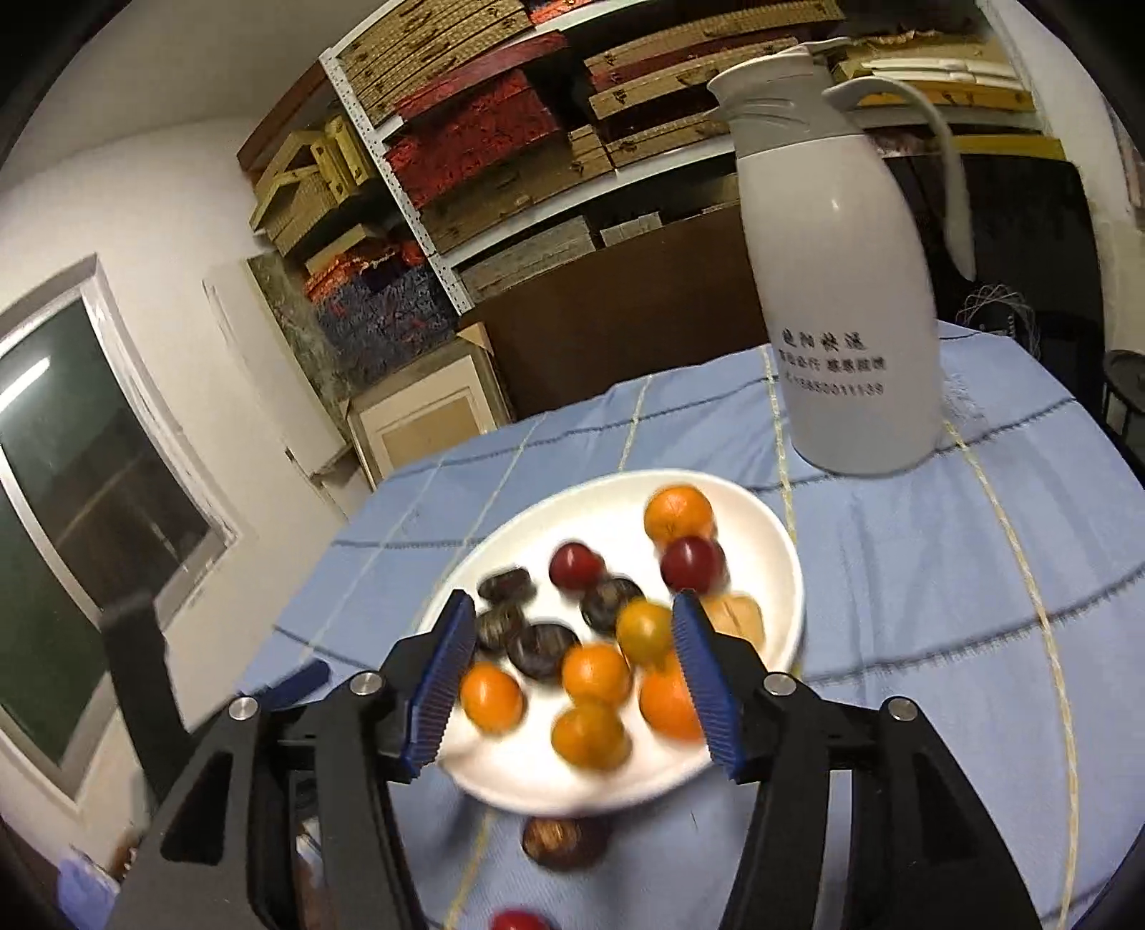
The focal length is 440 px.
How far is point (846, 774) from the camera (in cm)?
14.0
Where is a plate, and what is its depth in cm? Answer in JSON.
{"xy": [514, 773], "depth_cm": 20.2}
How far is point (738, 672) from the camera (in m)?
0.082
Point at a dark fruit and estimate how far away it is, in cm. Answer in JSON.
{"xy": [610, 595], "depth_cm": 26.3}
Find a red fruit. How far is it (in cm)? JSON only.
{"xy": [693, 563], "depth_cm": 23.8}
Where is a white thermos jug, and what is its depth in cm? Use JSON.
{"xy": [841, 272], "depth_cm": 20.4}
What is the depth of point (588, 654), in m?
0.219
